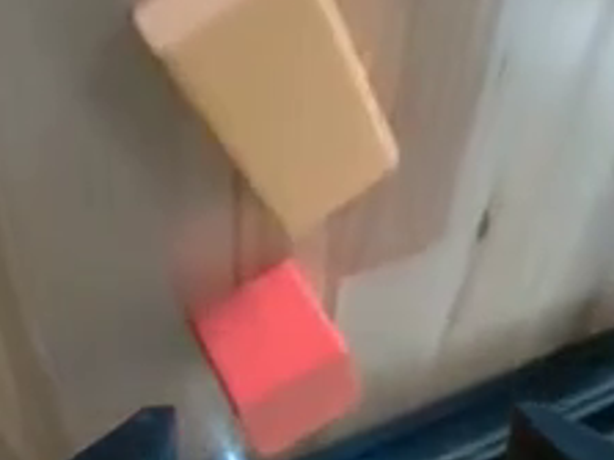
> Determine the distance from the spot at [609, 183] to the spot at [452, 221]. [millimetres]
62 millimetres.
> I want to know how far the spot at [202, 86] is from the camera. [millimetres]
157 millimetres.
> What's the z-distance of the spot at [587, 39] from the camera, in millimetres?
227 millimetres.
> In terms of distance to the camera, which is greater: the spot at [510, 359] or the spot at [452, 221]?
The spot at [510, 359].
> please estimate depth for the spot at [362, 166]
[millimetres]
191 millimetres.
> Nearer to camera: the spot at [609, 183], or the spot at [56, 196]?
The spot at [56, 196].
